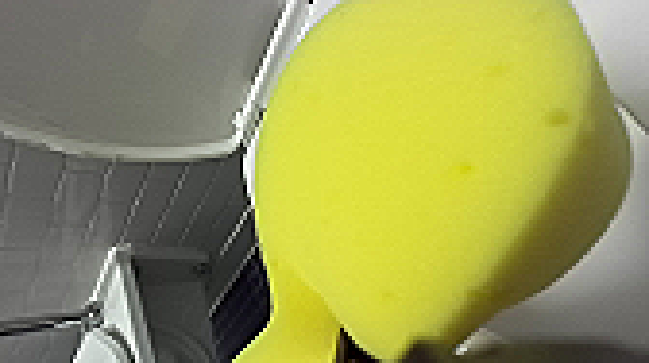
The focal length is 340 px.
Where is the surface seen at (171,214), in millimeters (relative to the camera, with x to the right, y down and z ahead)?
(-375, 78, 881)

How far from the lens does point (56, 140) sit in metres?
0.348

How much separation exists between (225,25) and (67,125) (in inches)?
7.81

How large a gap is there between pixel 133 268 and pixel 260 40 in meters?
0.745

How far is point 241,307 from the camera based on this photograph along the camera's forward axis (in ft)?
3.800

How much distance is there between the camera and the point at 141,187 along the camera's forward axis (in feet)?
2.568

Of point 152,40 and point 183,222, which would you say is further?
point 183,222

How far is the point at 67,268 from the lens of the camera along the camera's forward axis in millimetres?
824

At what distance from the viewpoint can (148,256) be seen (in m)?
0.902

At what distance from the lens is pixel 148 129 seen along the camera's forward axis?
39.2 cm

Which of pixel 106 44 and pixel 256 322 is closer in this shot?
pixel 106 44

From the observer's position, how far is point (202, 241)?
39.65 inches

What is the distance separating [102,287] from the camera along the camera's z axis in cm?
89.3

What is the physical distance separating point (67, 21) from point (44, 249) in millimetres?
661

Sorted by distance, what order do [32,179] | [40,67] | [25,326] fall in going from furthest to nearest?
1. [25,326]
2. [32,179]
3. [40,67]

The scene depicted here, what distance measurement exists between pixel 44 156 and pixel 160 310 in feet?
1.705

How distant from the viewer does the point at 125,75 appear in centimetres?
35.5

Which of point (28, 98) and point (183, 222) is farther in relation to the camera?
point (183, 222)

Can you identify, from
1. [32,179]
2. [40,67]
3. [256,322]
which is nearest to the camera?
[40,67]

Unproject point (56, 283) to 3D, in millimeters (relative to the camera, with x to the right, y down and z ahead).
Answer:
(-647, 248, 835)

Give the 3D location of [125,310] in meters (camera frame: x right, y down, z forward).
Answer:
(-0.431, 0.287, 0.761)

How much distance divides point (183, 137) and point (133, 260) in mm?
609

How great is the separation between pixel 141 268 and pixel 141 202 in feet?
0.686
